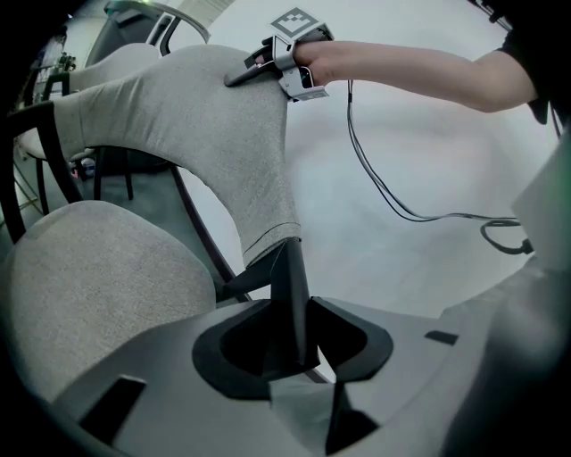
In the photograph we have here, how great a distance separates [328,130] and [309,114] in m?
0.083

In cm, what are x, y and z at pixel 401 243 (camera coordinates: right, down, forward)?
(28.4, 3.3, 27.3)

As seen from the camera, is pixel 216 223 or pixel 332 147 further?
pixel 216 223

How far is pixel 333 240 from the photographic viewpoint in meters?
0.354

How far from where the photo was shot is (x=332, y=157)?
317mm

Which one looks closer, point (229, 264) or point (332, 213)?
point (332, 213)

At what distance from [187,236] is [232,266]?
336 mm

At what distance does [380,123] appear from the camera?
235mm

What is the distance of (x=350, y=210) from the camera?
32.0cm

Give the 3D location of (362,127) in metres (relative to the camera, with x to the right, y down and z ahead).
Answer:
(0.187, -0.254, 0.260)

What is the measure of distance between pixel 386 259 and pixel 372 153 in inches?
10.48

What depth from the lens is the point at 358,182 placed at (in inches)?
11.75

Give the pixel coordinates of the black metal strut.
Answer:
(290, 286)

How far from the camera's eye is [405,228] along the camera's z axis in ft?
0.860

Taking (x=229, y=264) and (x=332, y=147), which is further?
(x=229, y=264)

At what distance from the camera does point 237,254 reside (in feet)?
1.860

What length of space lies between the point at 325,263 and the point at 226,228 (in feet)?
1.479

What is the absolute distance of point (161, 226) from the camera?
1.961 feet
